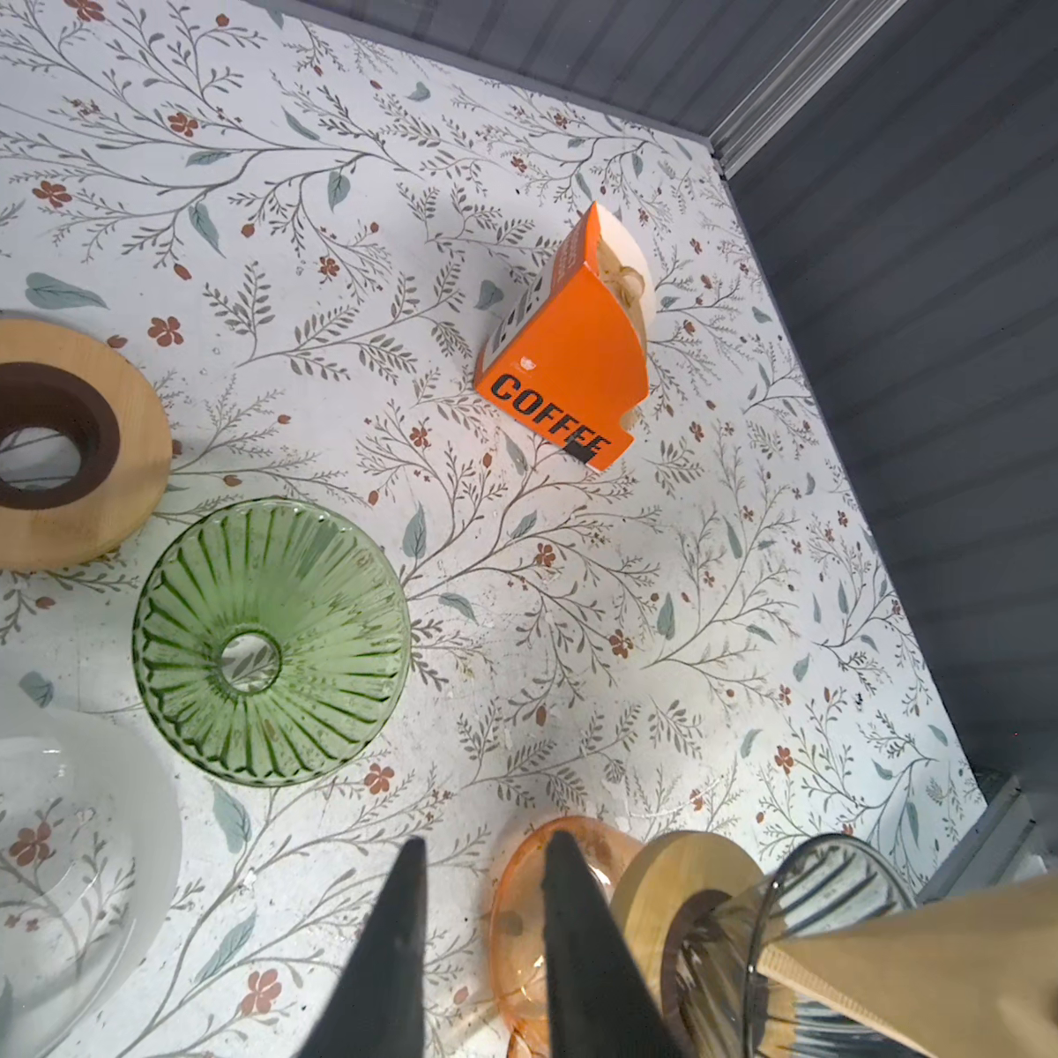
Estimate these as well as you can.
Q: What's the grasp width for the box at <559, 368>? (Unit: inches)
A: 3.4 inches
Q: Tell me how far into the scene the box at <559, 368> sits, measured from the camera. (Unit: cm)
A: 36.2 centimeters
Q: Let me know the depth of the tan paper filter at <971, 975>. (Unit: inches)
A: 6.2 inches
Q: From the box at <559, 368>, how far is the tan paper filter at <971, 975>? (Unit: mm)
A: 299 millimeters
